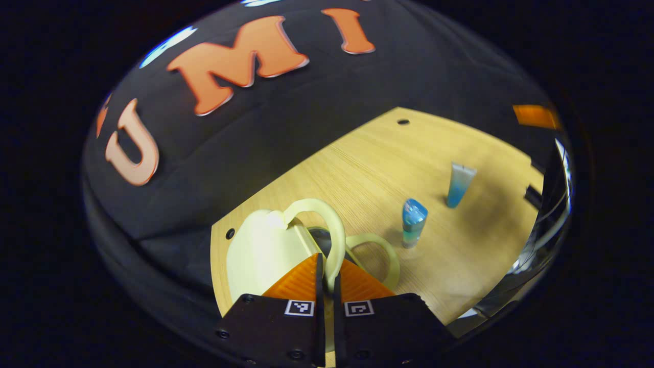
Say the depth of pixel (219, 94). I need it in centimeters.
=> Roughly 36 centimeters.
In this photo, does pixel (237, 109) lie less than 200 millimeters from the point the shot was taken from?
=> No.
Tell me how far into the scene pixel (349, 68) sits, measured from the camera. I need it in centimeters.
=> Roughly 48 centimeters.
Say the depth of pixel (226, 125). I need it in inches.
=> Roughly 17 inches.
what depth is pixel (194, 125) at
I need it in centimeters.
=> Roughly 36 centimeters.
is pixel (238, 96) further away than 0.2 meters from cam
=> Yes.
